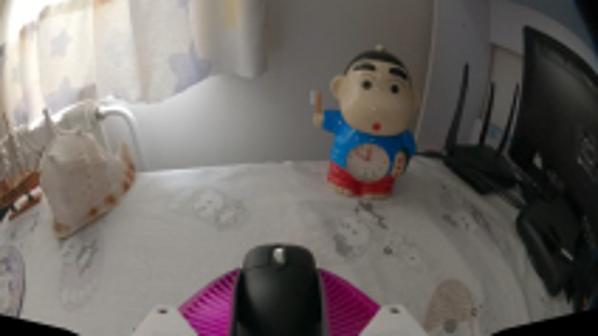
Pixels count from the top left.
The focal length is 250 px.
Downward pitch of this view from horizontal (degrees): 33
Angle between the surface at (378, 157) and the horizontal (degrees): 87
